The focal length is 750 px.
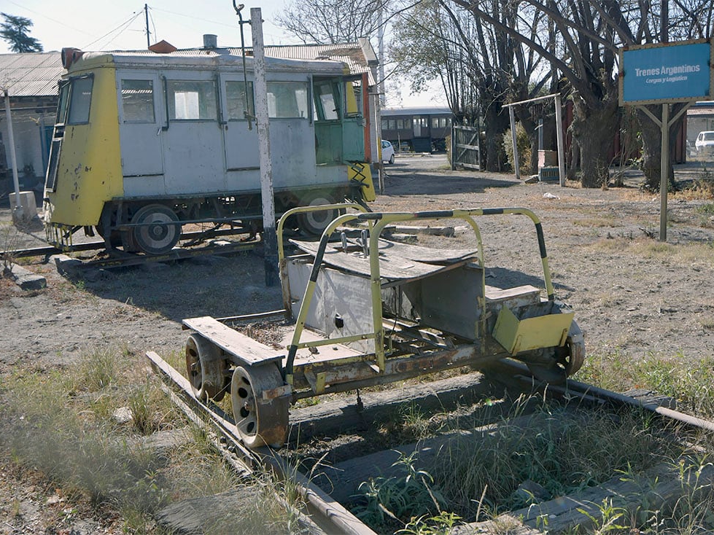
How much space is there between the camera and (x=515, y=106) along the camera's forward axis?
28078mm

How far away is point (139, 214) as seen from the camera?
11033mm

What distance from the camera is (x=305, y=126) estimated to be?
1237cm

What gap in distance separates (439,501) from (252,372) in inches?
49.5

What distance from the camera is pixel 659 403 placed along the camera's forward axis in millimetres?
4673

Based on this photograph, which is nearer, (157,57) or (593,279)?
(593,279)

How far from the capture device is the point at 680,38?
21.1 meters

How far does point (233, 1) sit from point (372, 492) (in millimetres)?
7609

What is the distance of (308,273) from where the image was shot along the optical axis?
555cm

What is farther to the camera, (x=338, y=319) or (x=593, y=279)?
(x=593, y=279)

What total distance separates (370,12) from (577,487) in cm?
1380

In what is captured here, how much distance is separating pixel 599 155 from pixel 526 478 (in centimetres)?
1827

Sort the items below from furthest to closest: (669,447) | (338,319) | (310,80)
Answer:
(310,80), (338,319), (669,447)

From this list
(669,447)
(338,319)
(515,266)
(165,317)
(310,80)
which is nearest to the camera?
(669,447)

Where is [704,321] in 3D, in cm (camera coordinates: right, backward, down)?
(323, -692, 50)

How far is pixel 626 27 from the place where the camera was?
18979 millimetres

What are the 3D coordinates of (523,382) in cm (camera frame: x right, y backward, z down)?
(120, -540, 83)

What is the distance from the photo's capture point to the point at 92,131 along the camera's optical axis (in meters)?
10.5

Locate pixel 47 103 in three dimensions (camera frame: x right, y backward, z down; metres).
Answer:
(-9.74, -23.51, -5.17)

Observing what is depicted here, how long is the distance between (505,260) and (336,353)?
6324mm

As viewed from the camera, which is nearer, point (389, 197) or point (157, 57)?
point (157, 57)

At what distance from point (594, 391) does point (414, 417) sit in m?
1.19

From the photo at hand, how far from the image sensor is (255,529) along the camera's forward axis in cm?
338
